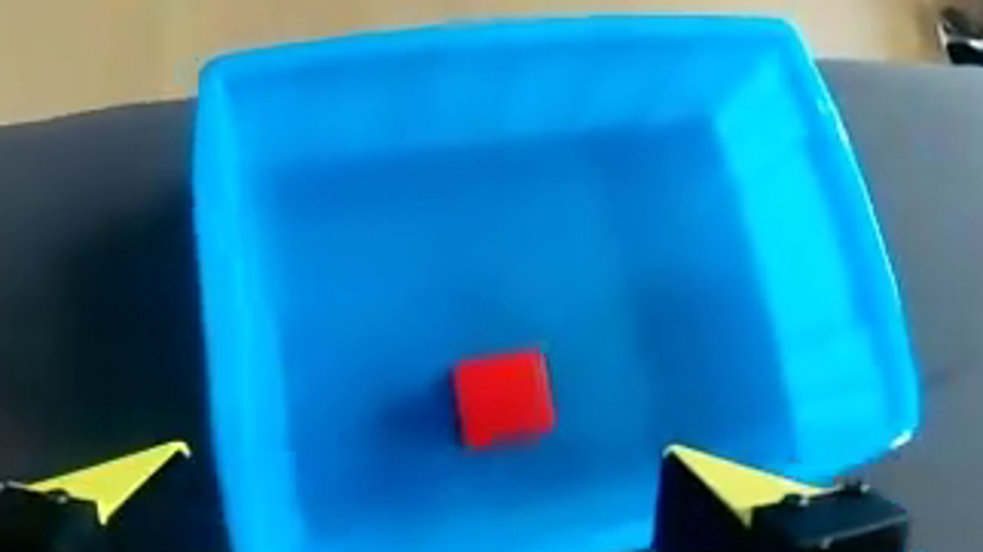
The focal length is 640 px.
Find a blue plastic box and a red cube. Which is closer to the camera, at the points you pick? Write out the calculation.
Blue plastic box: pixel (627, 199), depth ≈ 26.2 cm
Red cube: pixel (505, 404), depth ≈ 20.1 cm
Compare the depths: 20.1 < 26.2
Closer to the camera: red cube
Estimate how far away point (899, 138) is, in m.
0.289
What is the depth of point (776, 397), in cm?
23.5
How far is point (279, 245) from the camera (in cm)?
24.2
